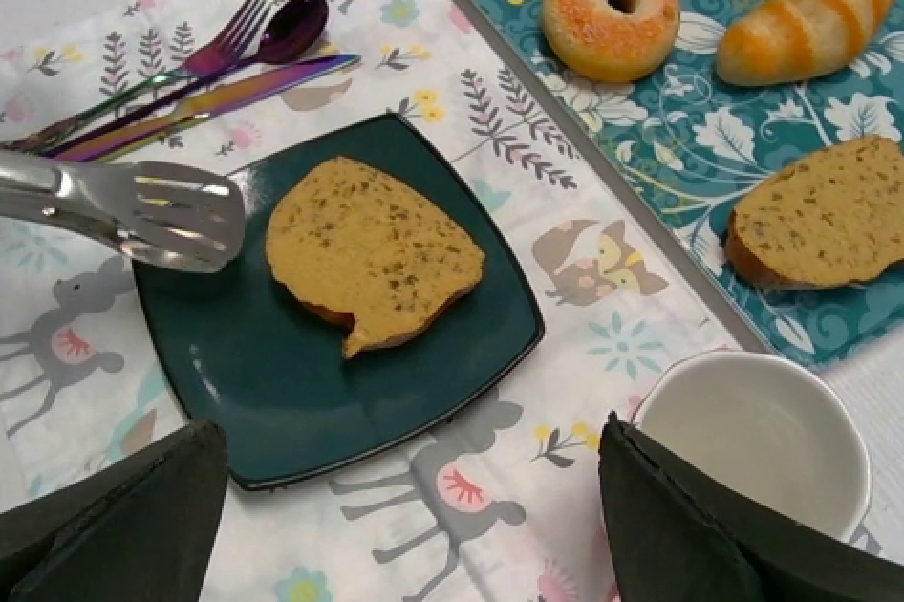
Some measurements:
The distance from the fingertips to the bread @ 360,247 is 247 mm.
The side offset from the fingertips to the glazed donut works out to 103 mm to the right.
The along-axis distance from the fingertips to the glazed donut works out to 356 mm.
